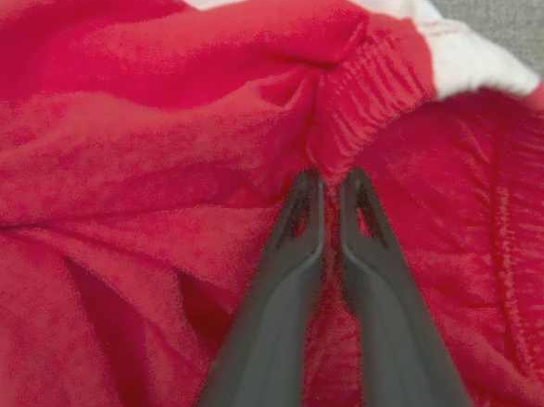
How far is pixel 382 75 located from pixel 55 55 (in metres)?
0.08

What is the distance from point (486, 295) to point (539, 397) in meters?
0.03

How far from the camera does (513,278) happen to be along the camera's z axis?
11.0cm

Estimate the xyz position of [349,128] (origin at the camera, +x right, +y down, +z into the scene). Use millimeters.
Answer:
(17, -17, 98)

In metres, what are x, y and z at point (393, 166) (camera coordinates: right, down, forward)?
(0.033, -0.010, 0.118)

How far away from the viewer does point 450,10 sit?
0.421 ft

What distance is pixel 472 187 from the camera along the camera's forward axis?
0.12 meters

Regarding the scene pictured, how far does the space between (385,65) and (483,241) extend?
55 millimetres

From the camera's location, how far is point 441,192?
11.7cm

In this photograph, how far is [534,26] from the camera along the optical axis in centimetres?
12.1

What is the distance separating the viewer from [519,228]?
110mm

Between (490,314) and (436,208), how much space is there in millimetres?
29

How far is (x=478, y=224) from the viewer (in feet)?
0.38

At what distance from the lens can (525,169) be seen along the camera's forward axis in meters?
0.11

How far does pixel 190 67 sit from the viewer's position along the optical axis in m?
0.10

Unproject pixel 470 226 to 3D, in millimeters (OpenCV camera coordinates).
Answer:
(52, 6, 115)
